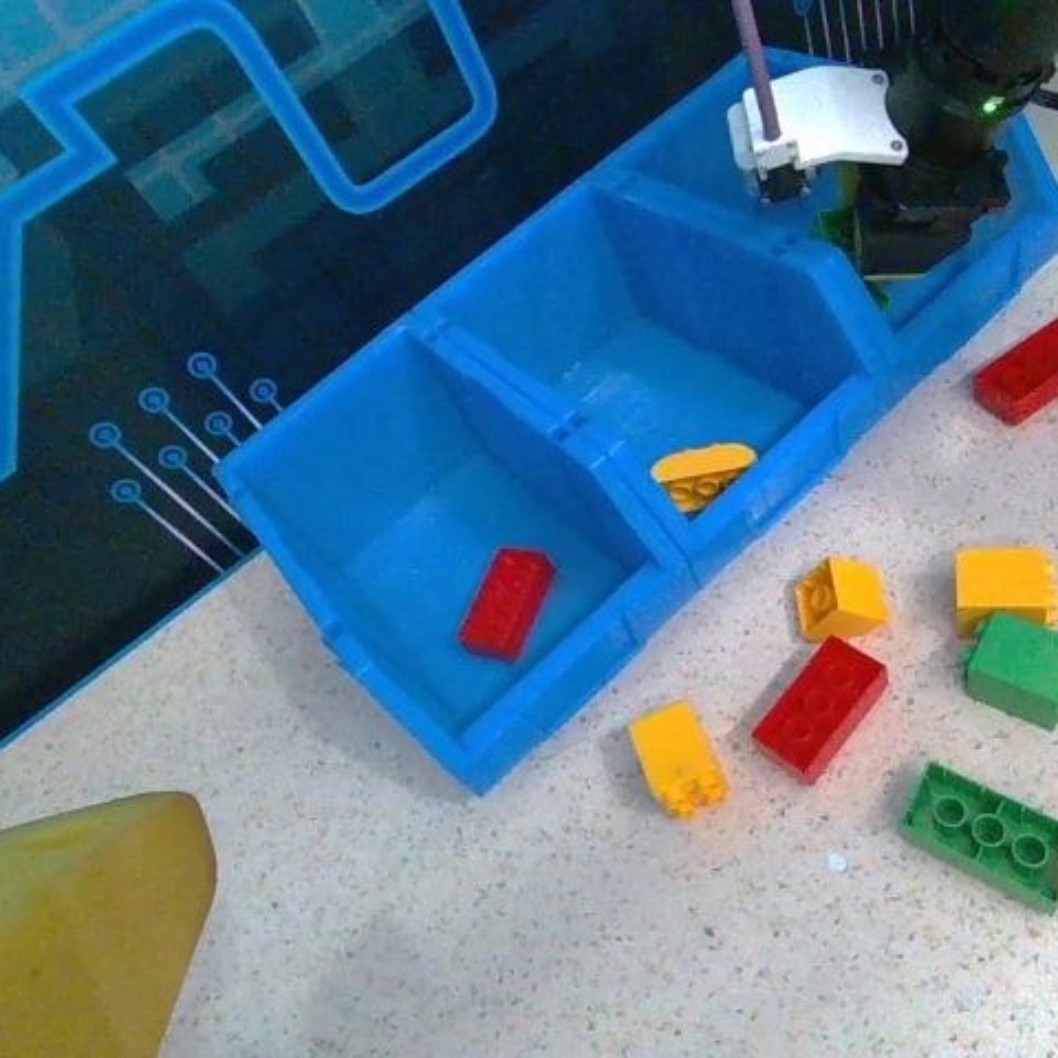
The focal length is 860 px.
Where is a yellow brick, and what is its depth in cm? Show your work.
Position in the image: (675, 754)
Edge pixels: (656, 713), (698, 808)
Size in pixels = sqrt((698 - 656)^2 + (808 - 713)^2) = 104 px
Actual size ≈ 4.8 cm
Distance = focal length * actual size / size in pixels = 860 * 4.8 / 104 = 39.7 cm
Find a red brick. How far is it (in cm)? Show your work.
Position in the image: (510, 602)
Edge pixels: (483, 656), (532, 550)
Size in pixels = sqrt((532 - 483)^2 + (656 - 550)^2) = 117 px
Actual size ≈ 6.7 cm
Distance = focal length * actual size / size in pixels = 860 * 6.7 / 117 = 49.2 cm
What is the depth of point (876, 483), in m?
0.483
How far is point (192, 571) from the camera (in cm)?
62.4
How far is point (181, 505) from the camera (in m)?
0.592
